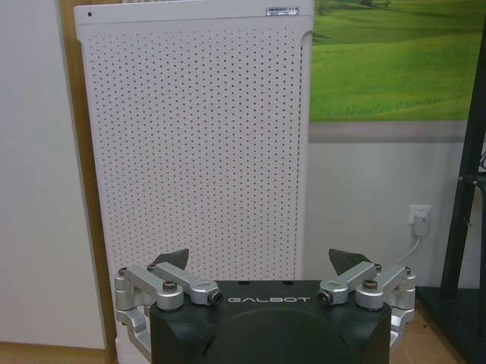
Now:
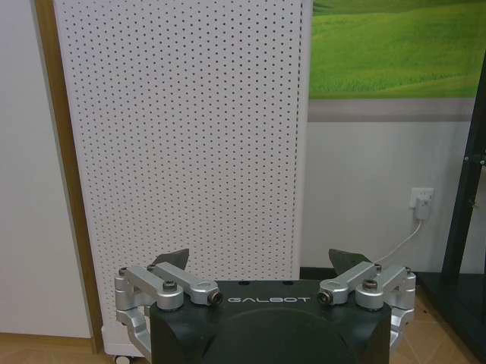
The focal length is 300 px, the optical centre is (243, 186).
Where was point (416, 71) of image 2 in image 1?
[411, 96]
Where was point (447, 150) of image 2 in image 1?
[443, 169]
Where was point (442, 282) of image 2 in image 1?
[441, 297]
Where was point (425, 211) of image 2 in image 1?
[423, 228]
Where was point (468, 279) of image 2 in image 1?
[465, 292]
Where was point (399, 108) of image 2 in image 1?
[396, 130]
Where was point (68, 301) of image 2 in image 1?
[85, 314]
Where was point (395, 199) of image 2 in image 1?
[394, 215]
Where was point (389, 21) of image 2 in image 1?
[384, 50]
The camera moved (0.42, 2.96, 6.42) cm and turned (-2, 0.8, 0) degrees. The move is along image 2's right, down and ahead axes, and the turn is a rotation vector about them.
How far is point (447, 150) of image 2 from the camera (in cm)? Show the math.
Same point in image 1: (443, 169)
Lens distortion: small
Without the rotation = (443, 169) rotated by (2, -0.8, 0) degrees = (438, 159)
Shift in x = 438 - 447 = -9 px, too small to triangulate
Depth by eye ~ 112.9 cm
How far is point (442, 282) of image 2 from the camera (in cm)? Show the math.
Same point in image 1: (441, 297)
Lens distortion: small
Without the rotation = (441, 297) rotated by (2, -0.8, 0) degrees = (433, 284)
Shift in x = 433 - 442 = -9 px, too small to triangulate
Depth by eye ~ 114.7 cm
